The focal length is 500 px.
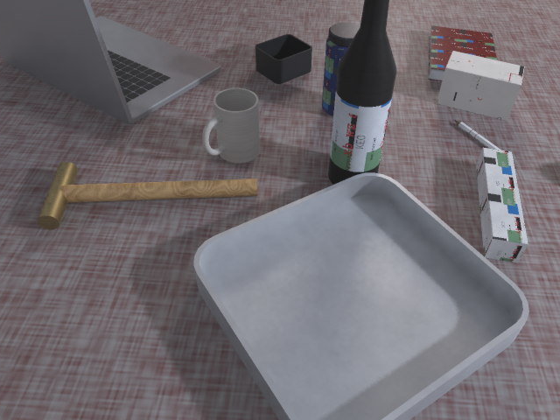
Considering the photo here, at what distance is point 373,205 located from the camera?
722mm

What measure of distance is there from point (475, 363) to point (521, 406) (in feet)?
0.218

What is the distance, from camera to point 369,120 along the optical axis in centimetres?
65.5

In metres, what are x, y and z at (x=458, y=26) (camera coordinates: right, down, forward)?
(0.424, -0.434, 1.158)

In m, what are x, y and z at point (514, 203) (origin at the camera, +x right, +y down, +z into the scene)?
(0.326, -0.009, 0.674)

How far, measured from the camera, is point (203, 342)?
569 millimetres

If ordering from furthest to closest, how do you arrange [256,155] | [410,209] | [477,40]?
[477,40] → [256,155] → [410,209]

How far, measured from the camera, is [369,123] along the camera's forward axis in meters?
0.659

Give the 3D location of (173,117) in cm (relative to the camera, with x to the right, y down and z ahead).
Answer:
(-18.2, -15.9, 87.8)

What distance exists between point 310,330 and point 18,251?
38.7cm

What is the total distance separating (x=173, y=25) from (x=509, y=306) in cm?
91.2

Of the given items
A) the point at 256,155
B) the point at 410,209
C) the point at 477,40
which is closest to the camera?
the point at 410,209

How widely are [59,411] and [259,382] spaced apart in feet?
0.655

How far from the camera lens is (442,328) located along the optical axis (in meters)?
0.575

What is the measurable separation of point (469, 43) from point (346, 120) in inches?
21.54

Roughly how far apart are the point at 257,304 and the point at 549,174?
1.715ft

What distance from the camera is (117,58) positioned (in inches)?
39.16

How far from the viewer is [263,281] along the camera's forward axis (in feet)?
2.051

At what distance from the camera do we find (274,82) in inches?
37.98

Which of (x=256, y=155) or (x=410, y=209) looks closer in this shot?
(x=410, y=209)

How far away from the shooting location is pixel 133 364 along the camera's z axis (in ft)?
1.807

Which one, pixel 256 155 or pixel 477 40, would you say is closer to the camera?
pixel 256 155
